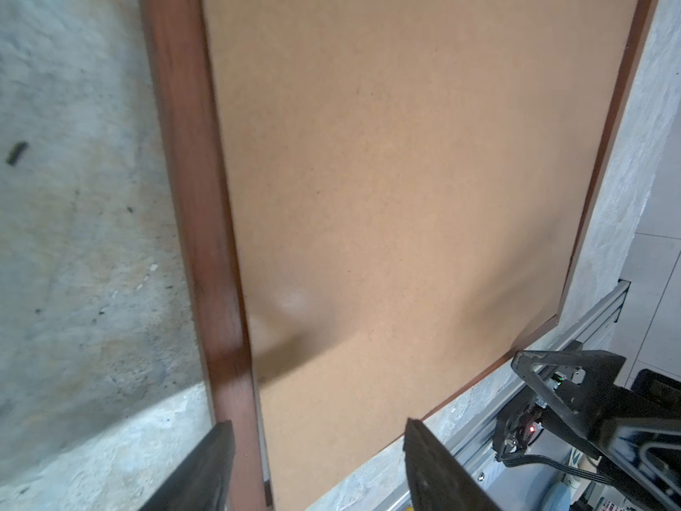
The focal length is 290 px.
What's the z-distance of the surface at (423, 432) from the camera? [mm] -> 84 millimeters
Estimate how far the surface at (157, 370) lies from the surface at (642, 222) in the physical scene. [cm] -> 69.3 centimeters
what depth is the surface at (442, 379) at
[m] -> 0.206 meters
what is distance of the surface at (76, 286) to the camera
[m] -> 0.076 meters
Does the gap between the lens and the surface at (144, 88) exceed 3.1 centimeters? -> Yes
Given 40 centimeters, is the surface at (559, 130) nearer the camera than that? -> Yes
